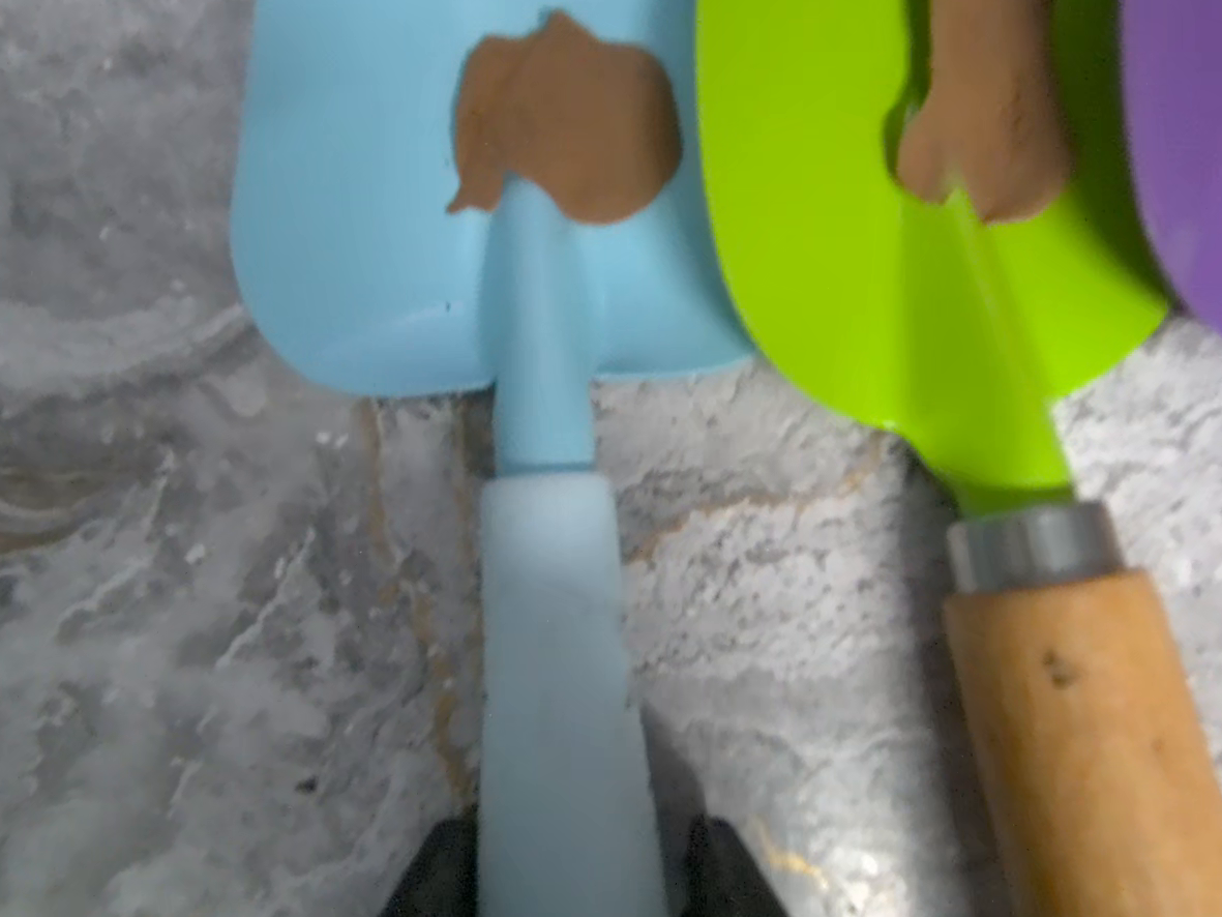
Query: Which way does the green trowel slide in the picture if it's pulled toward the soil, left or right?
Result: left
Query: Would the horizontal pixel coordinate of the centre be larger than that of the green trowel?
Result: no
